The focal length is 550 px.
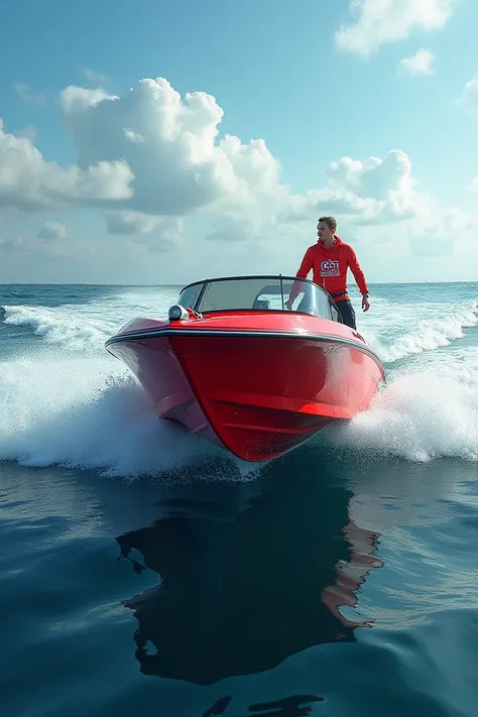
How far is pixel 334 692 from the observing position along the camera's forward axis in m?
2.06

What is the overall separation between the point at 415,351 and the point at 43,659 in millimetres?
11581

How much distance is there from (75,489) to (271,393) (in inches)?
71.7

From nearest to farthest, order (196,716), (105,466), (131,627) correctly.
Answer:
(196,716) → (131,627) → (105,466)

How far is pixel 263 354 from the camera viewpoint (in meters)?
4.29

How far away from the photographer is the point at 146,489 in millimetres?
4656

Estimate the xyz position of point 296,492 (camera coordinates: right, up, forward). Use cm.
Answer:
(48, -111, 457)

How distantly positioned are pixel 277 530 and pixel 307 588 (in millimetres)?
831

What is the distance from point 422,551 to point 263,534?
100 centimetres

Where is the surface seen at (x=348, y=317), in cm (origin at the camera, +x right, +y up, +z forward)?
(134, 50, 675)

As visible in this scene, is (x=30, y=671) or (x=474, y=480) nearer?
(x=30, y=671)

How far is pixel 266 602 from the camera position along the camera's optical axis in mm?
2760

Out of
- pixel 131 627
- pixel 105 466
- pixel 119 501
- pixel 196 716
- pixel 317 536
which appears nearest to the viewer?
pixel 196 716

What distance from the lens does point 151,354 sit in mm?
4473

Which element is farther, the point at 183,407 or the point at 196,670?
the point at 183,407

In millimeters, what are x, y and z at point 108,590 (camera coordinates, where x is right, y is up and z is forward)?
(-683, -1214, 2895)

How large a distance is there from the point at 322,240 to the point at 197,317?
270 cm

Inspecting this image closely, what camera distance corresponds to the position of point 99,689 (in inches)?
82.4

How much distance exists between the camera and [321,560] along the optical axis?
326 cm

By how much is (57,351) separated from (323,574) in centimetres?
990

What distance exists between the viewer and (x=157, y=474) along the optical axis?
5051 millimetres

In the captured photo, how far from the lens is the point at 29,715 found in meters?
1.95

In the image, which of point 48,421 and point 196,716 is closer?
point 196,716
